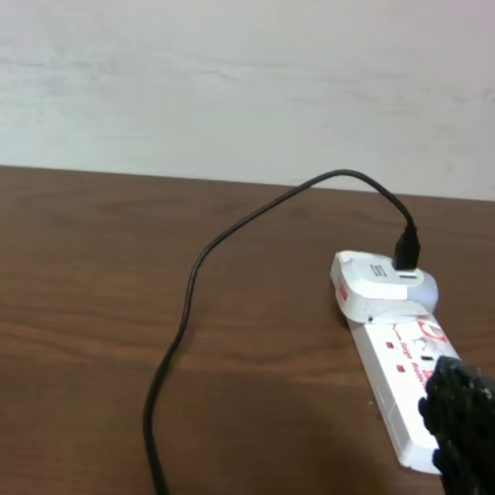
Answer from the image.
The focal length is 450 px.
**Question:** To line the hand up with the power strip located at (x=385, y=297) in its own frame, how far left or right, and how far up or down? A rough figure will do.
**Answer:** 14 cm right, then 10 cm down

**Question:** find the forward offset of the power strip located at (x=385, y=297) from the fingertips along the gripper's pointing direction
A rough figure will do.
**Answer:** about 20 cm

